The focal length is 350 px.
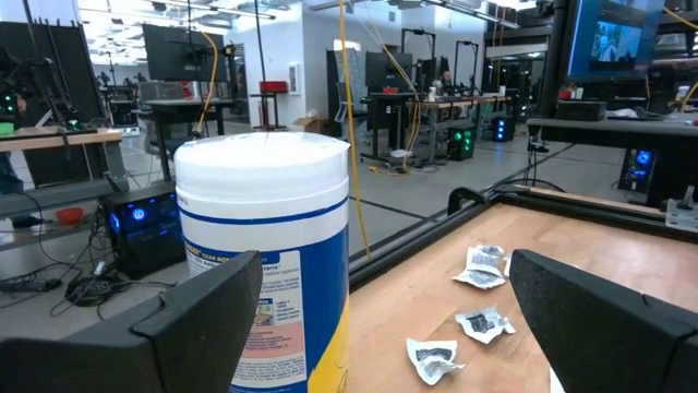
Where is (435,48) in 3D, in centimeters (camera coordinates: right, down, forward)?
(131.4, -236.5, 550.3)

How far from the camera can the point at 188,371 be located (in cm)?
6.9

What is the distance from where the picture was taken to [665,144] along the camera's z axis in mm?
863

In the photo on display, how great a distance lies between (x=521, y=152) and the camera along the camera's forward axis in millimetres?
5226

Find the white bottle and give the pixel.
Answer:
(267, 251)

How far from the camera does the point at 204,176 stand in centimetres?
17.9

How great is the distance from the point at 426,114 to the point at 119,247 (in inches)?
154.51

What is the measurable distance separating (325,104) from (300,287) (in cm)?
628.6

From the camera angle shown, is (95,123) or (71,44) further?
(71,44)

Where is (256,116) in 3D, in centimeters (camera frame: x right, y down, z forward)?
(-158.6, -139.8, 590.3)

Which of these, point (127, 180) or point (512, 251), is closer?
point (512, 251)

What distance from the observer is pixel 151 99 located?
230.8cm

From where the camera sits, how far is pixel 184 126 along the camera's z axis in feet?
8.492

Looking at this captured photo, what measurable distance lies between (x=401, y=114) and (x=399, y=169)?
78.9cm

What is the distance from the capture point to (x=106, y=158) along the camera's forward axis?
2088 millimetres

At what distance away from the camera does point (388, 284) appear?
0.452 meters

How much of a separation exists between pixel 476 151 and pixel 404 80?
1816 millimetres

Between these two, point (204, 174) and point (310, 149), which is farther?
point (310, 149)
